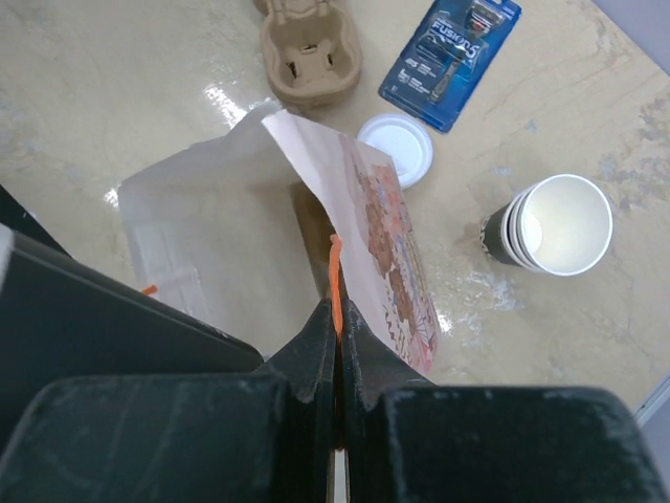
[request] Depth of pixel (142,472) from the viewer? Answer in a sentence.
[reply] The z-distance from the camera to pixel (142,472) is 29 mm.
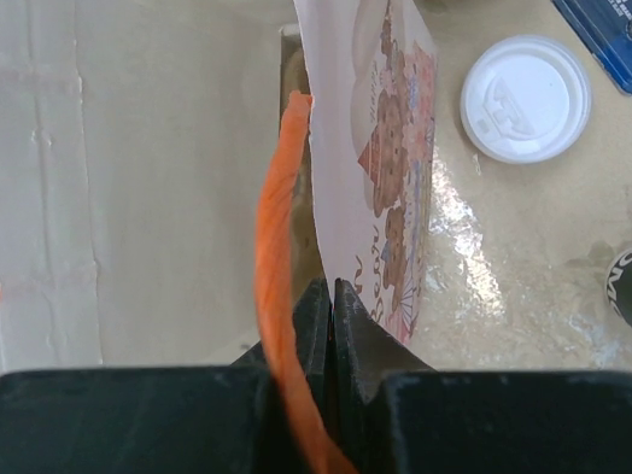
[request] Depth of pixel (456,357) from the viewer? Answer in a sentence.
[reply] The z-distance from the camera to pixel (456,357) is 397 mm.
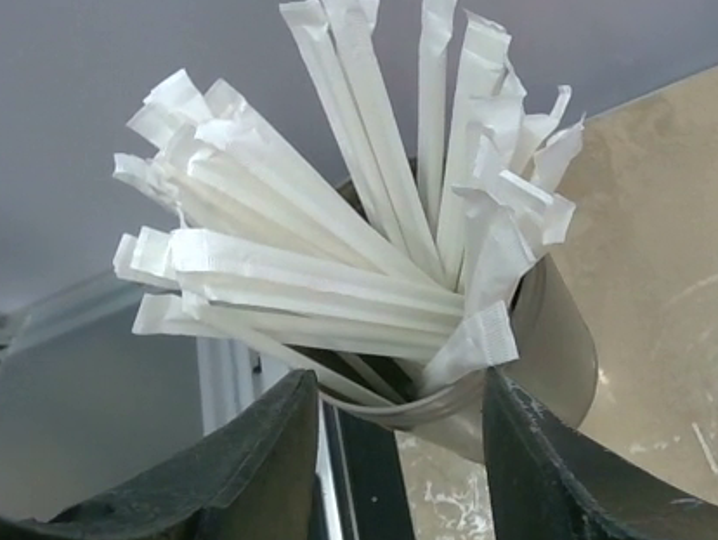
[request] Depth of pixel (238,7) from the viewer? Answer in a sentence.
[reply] The z-distance from the camera to pixel (238,7) is 356 mm.
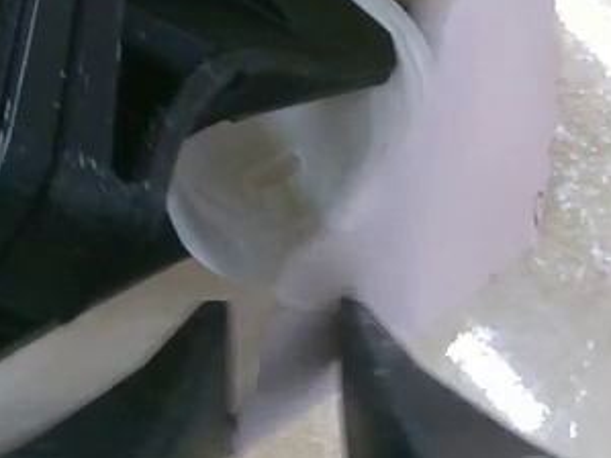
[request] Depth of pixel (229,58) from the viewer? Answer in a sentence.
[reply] The z-distance from the camera to pixel (229,58) is 119 mm.
